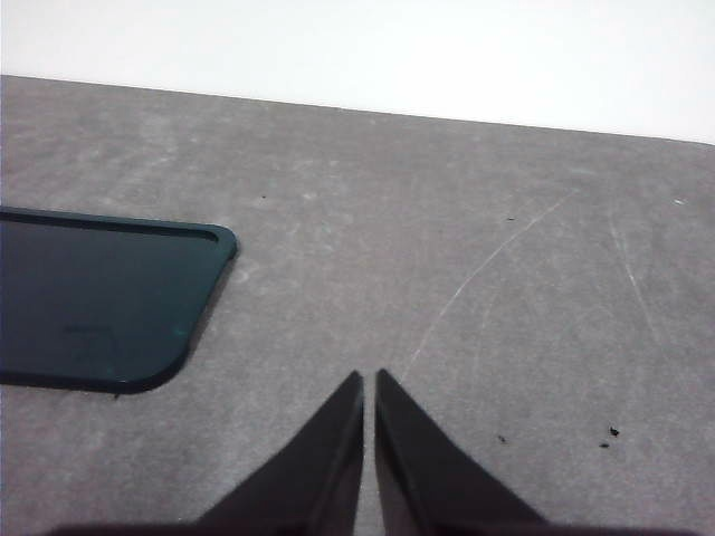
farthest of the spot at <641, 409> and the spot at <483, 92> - The spot at <483, 92>
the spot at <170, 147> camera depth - 524 mm
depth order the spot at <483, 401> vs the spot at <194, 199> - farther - The spot at <194, 199>
